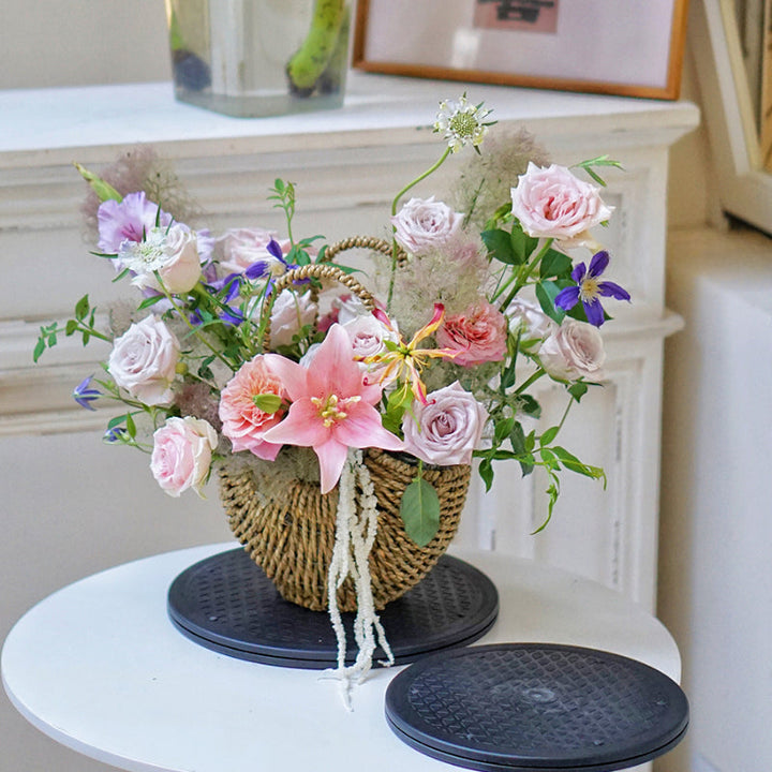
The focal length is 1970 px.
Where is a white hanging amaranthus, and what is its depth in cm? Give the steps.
Location: (358, 570)
Endpoints: (350, 708), (354, 448)
Size in the image = √((354 − 350)² + (708 − 448)²) = 260 px
True size ≈ 23.3 cm
Depth = focal length × true size / size in the image = 1970 × 23.3 / 260 = 176.5 cm
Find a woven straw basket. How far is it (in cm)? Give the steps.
Location: (310, 515)
Endpoints: (339, 608), (342, 241)
Size in the image = √((342 − 339)² + (608 − 241)²) = 367 px
True size ≈ 33.6 cm
Depth = focal length × true size / size in the image = 1970 × 33.6 / 367 = 180.4 cm
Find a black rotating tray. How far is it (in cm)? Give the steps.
Location: (309, 635)
Endpoints: (171, 612), (495, 615)
Size in the image = √((495 − 171)² + (615 − 612)²) = 324 px
True size ≈ 30.9 cm
Depth = focal length × true size / size in the image = 1970 × 30.9 / 324 = 187.9 cm
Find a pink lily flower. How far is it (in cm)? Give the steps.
Location: (330, 407)
Endpoints: (330, 328), (337, 483)
Size in the image = √((337 − 330)² + (483 − 328)²) = 155 px
True size ≈ 13.3 cm
Depth = focal length × true size / size in the image = 1970 × 13.3 / 155 = 169.0 cm
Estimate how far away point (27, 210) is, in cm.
216.6
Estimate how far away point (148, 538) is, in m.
2.356
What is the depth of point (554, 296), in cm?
176.1
